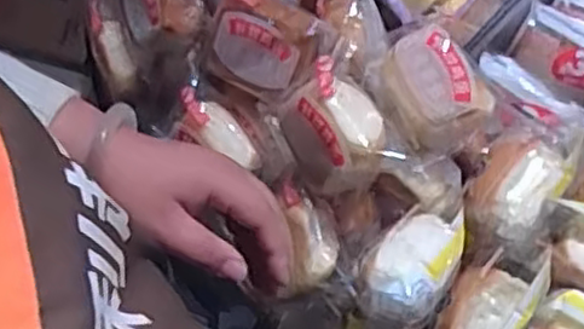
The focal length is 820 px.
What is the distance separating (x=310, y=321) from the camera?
0.717 m

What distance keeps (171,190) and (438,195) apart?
0.253 meters

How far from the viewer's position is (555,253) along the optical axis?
0.604 meters

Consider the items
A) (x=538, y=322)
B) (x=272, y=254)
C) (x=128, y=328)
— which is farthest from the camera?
(x=538, y=322)

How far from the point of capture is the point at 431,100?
0.631 m

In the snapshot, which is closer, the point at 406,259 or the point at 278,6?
the point at 406,259

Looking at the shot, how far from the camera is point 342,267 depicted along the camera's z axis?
0.660 m

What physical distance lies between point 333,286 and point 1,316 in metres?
0.387

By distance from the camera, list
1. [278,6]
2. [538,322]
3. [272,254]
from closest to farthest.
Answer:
[272,254] < [538,322] < [278,6]

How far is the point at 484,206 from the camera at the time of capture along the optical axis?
0.618 metres

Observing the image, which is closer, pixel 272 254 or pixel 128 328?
pixel 128 328

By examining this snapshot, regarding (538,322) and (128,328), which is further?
(538,322)

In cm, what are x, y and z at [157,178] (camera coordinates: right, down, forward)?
(-8.2, 0.8, 49.8)

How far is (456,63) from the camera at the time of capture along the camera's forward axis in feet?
2.063

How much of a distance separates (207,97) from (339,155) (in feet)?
0.546

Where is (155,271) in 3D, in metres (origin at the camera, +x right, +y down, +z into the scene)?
(-0.079, 0.062, 0.474)

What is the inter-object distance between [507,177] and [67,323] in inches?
15.41

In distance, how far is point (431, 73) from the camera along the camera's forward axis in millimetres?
632

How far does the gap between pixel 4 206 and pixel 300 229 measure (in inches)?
14.56

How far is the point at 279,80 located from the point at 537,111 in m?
0.214

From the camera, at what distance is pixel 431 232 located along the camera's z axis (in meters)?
0.617

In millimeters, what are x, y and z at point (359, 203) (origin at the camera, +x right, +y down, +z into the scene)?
(56, 33, 678)

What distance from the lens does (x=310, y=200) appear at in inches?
26.04
